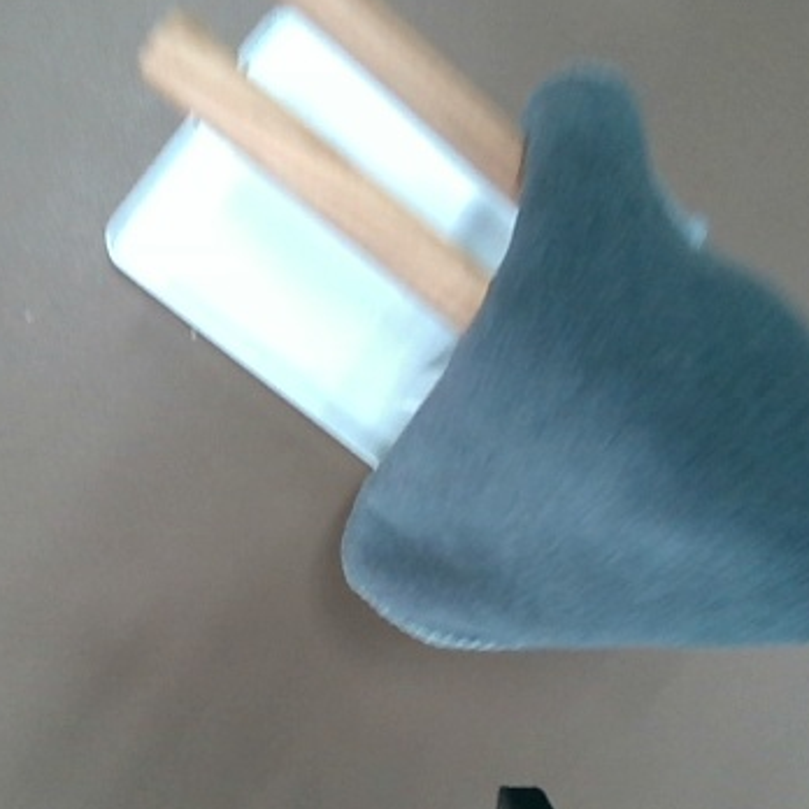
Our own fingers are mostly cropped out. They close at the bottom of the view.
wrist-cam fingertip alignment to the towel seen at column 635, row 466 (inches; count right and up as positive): [3, 2]
